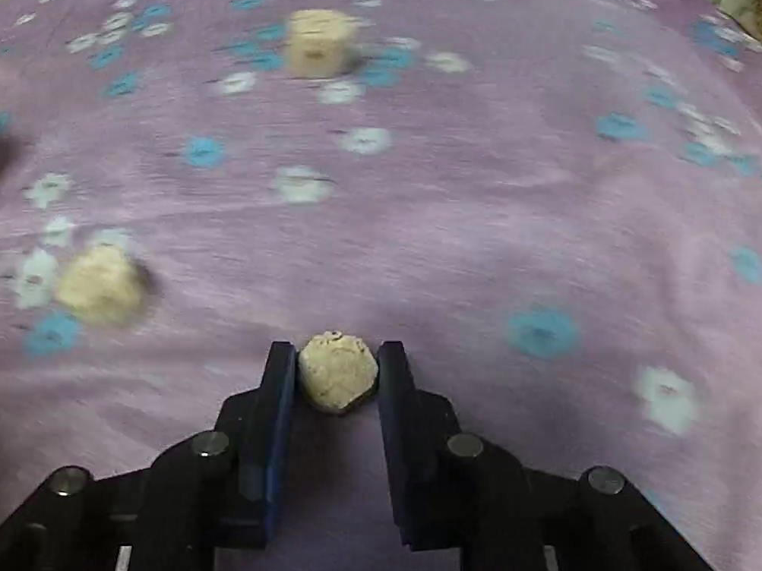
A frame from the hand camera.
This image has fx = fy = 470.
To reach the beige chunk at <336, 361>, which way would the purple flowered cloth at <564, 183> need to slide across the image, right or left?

left

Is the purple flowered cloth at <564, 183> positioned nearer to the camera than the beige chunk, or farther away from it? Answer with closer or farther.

farther

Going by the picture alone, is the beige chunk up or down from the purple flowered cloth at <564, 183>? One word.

down

